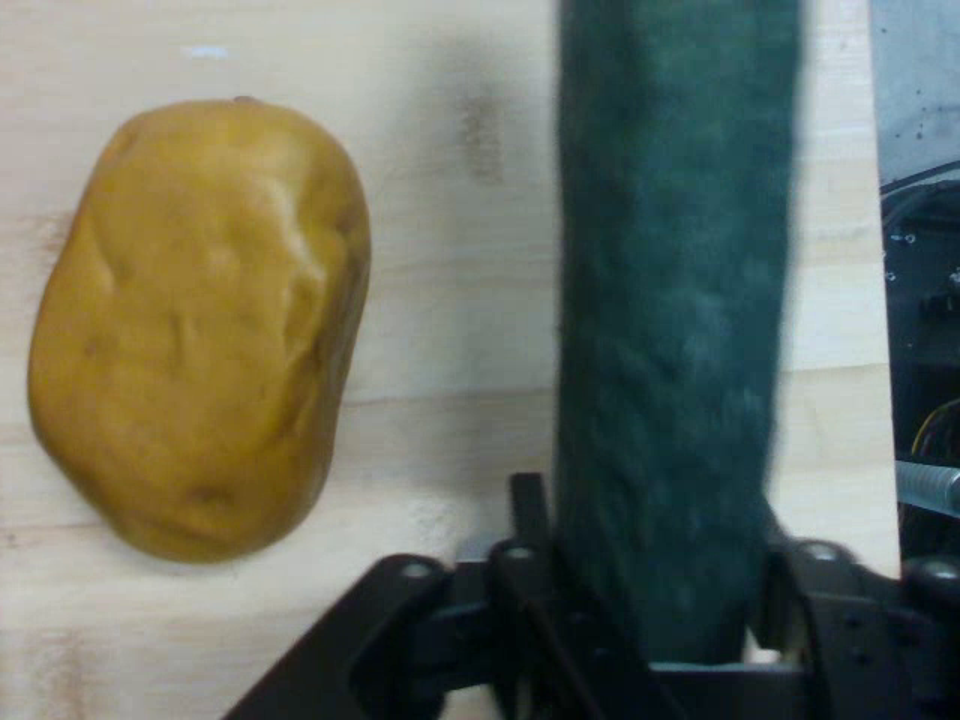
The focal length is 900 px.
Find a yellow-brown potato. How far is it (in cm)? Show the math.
Location: (204, 323)
Edges: (148, 552), (246, 99)
Span in pixels = √((246 - 148)² + (552 - 99)²) = 463 px
Real span ≈ 9.1 cm
Depth = focal length · real span / span in pixels = 900 · 9.1 / 463 = 17.7 cm
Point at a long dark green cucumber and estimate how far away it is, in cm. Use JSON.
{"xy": [674, 302], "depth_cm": 12.3}
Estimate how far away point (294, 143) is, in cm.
17.6
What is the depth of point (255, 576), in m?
0.22
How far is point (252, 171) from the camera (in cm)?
17.1
